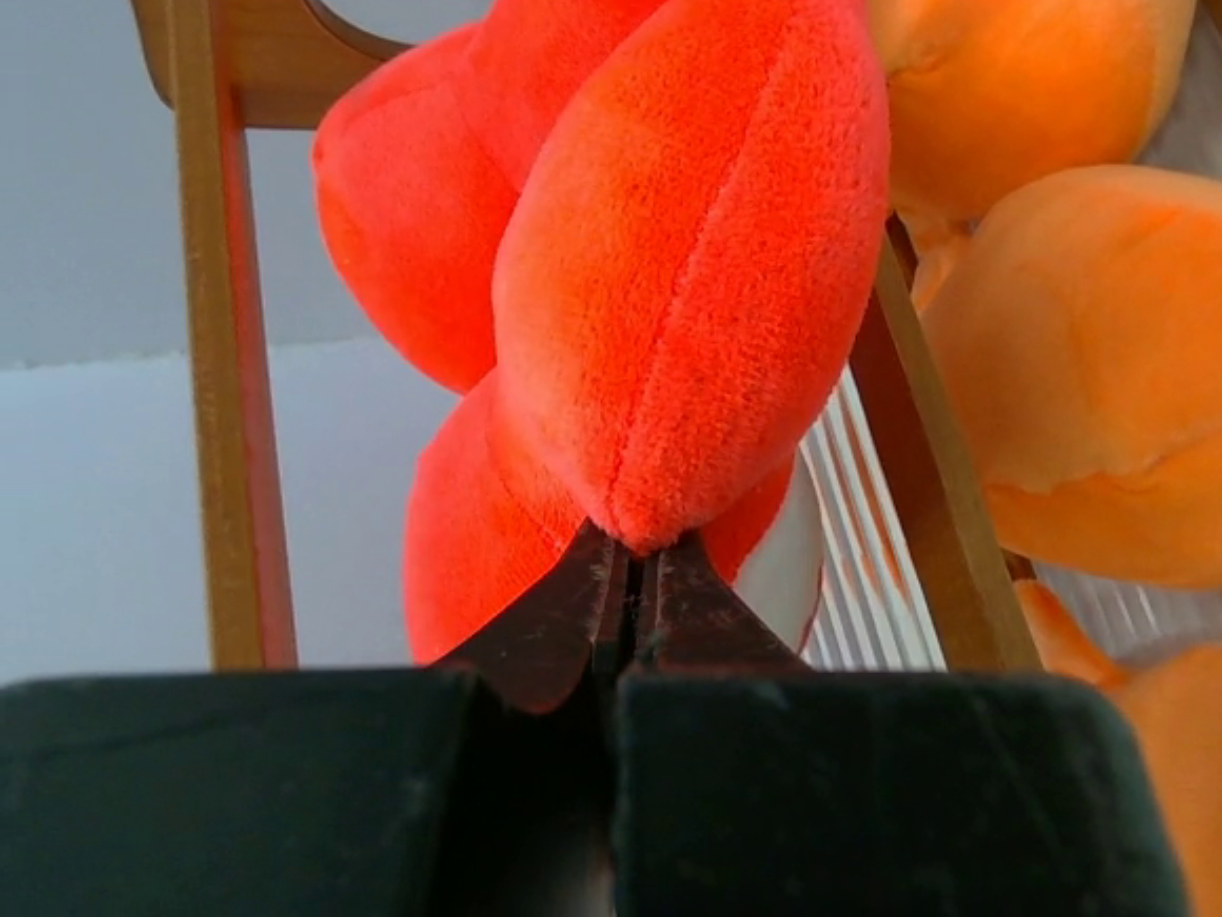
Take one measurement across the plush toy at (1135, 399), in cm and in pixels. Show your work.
Real span ≈ 10.2 cm
Edge pixels: (1135, 167), (1135, 578)
Span in pixels = 578 - 167 = 411 px
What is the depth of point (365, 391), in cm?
50.9
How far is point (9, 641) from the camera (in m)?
0.387
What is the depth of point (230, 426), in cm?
16.1
